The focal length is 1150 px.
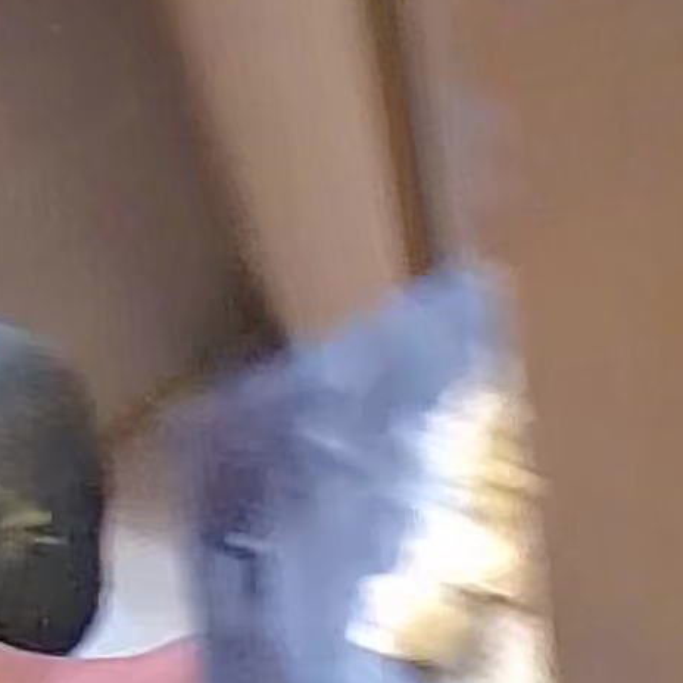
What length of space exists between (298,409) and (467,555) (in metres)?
0.054

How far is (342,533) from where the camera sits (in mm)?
230

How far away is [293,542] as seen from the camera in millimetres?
244

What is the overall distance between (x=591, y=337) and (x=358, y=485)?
186mm

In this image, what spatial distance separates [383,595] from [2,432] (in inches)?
12.30

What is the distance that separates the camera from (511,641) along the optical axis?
0.643 feet

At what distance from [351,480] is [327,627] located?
31 mm

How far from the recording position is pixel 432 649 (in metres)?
0.206

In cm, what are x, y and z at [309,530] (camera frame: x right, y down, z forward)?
(-0.6, 3.9, 24.0)

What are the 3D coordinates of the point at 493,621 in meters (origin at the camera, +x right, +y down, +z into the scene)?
(0.027, 0.049, 0.198)

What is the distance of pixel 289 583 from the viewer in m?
0.245

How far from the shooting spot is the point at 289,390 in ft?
0.789

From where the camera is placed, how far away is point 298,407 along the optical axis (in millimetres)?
238

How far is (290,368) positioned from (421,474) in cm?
4.2

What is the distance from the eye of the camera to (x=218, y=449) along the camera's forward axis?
261 mm

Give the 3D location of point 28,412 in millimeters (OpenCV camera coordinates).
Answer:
(-129, 30, 494)

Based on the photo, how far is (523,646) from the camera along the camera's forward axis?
195mm
